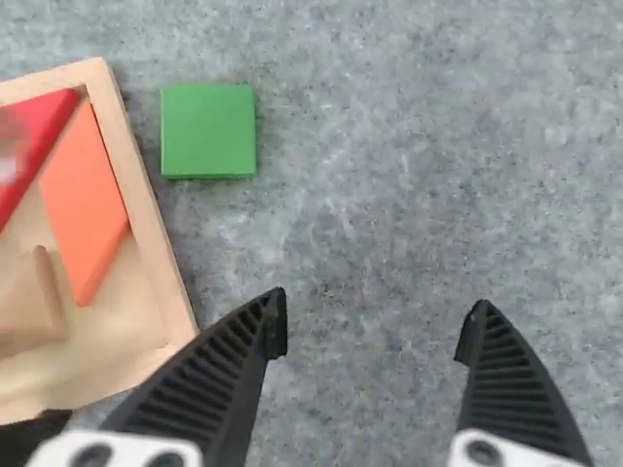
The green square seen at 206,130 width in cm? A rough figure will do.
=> 4 centimeters
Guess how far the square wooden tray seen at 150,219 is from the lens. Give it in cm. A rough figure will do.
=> 16 centimeters
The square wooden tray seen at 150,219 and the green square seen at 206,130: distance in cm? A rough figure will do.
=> 4 centimeters
